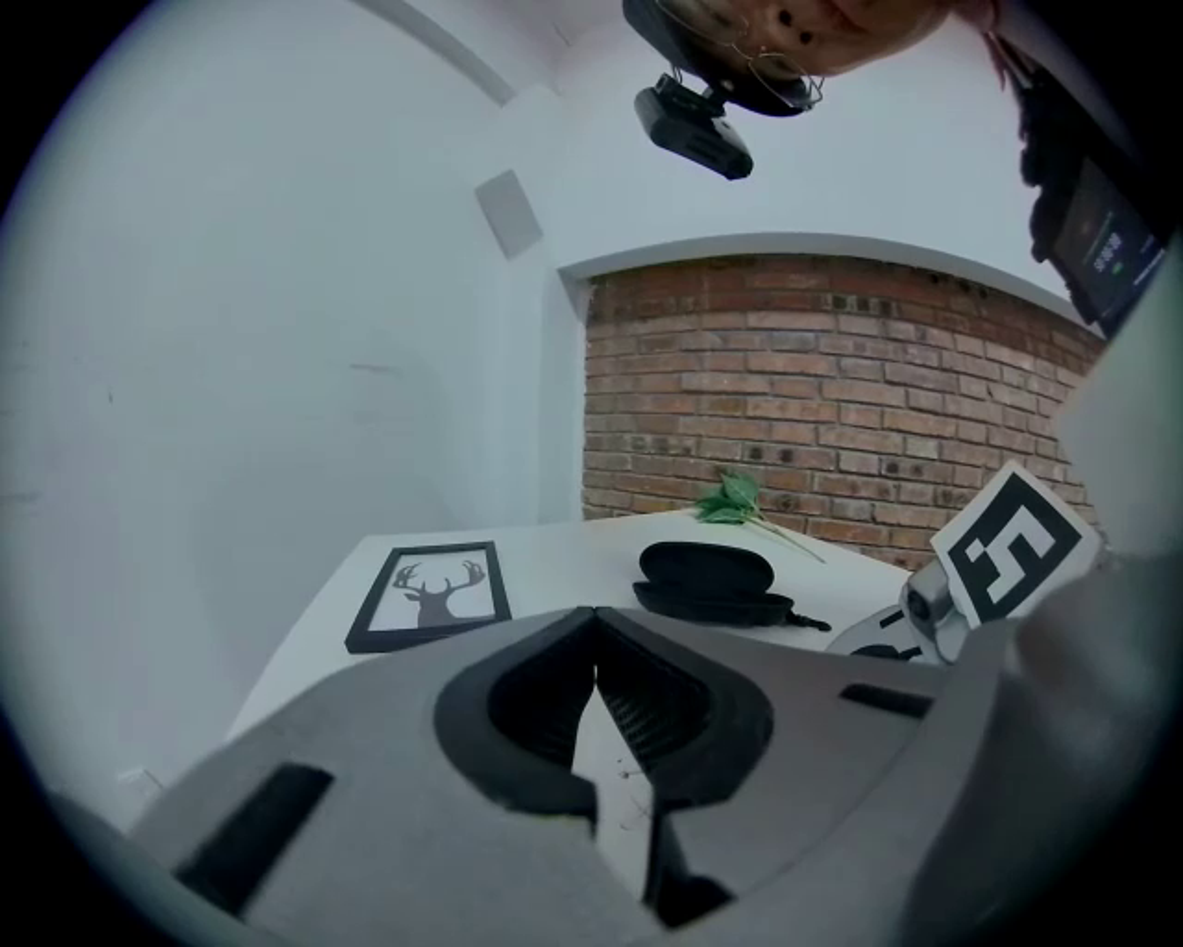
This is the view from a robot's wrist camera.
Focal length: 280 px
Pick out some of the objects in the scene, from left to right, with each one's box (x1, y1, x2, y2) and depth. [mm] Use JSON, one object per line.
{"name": "black picture frame", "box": [344, 542, 512, 655], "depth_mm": 182}
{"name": "green artificial plant", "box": [695, 472, 824, 562], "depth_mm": 539}

